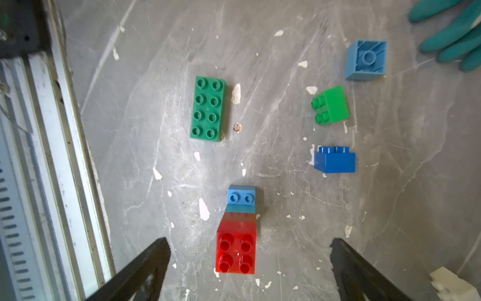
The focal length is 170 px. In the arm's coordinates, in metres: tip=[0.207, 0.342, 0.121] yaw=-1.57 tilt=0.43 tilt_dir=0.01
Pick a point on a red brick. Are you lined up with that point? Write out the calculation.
Red brick: at (235, 252)
Spot straight below the gripper: (247, 198)
Gap right in the image ~ -0.009 m
Gap up in the image ~ -0.024 m
Image right, in the arm's axes = (cos(yaw), sin(yaw)) = (cos(-1.57), sin(-1.57)) = (0.001, -1.000)
Image up, in the arm's axes = (-sin(yaw), cos(yaw)) = (1.000, 0.001)
Move = gap right * image right + gap up * image up = -0.009 * (0.001, -1.000) + (-0.024) * (1.000, 0.001) = (-0.024, 0.009) m
Target = tip + move = (0.207, 0.342) + (-0.024, 0.009) = (0.183, 0.351) m
Distance to move = sqrt((-0.024)**2 + 0.009**2) = 0.026 m
Lined up (within 0.02 m)? 0.026 >= 0.02, so no
